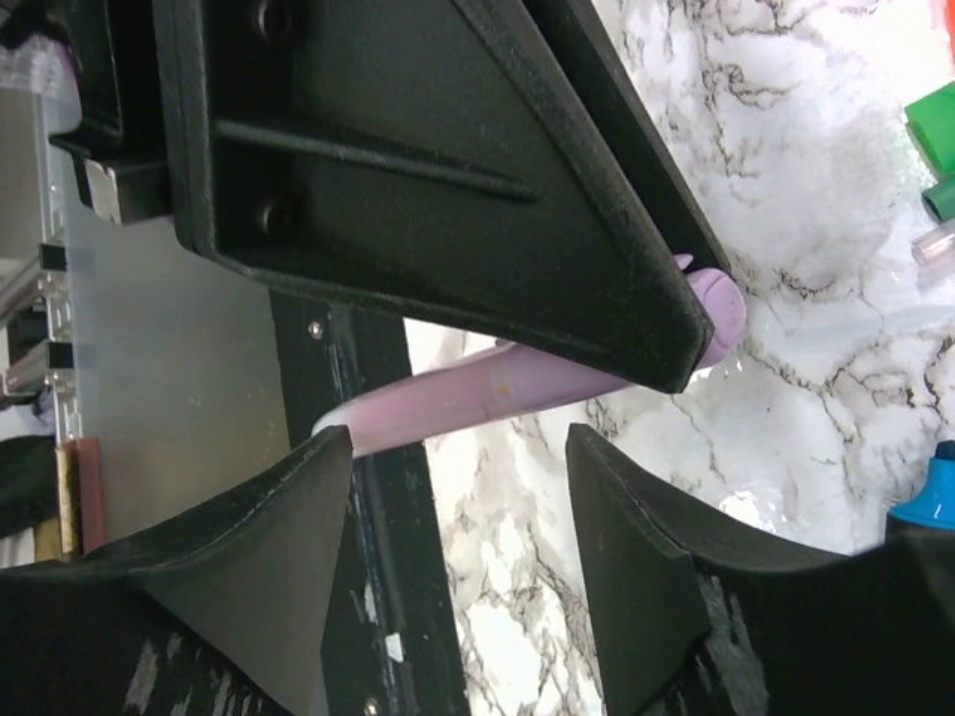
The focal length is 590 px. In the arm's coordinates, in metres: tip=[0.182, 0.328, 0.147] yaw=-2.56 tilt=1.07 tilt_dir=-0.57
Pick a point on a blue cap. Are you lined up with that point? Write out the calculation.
Blue cap: pixel (930, 507)
Going straight down, the gripper lands at: (457, 438)
Error right in the image ~ 0.098 m
Error up in the image ~ -0.026 m
Image right, in the arm's axes = (cos(yaw), sin(yaw)) = (cos(-2.56), sin(-2.56)) = (-0.836, -0.549)
Image up, in the arm's axes = (-sin(yaw), cos(yaw)) = (0.549, -0.836)
Move = error right * image right + error up * image up = 0.098 * (-0.836, -0.549) + (-0.026) * (0.549, -0.836) = (-0.096, -0.032) m
Target = tip + move = (0.182, 0.328) + (-0.096, -0.032) = (0.086, 0.296) m
Length of the move = sqrt((-0.096)**2 + (-0.032)**2) = 0.101 m
Lined up (within 0.02 m)? 0.101 >= 0.02, so no
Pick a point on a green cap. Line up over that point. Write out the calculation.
Green cap: pixel (930, 115)
Going straight down, the gripper lands at: (457, 438)
Error right in the image ~ 0.102 m
Error up in the image ~ 0.099 m
Image right, in the arm's axes = (cos(yaw), sin(yaw)) = (cos(-2.56), sin(-2.56)) = (-0.836, -0.549)
Image up, in the arm's axes = (-sin(yaw), cos(yaw)) = (0.549, -0.836)
Move = error right * image right + error up * image up = 0.102 * (-0.836, -0.549) + 0.099 * (0.549, -0.836) = (-0.031, -0.139) m
Target = tip + move = (0.182, 0.328) + (-0.031, -0.139) = (0.151, 0.189) m
Length of the move = sqrt((-0.031)**2 + (-0.139)**2) = 0.142 m
Already lined up (within 0.02 m)? 0.142 >= 0.02, so no
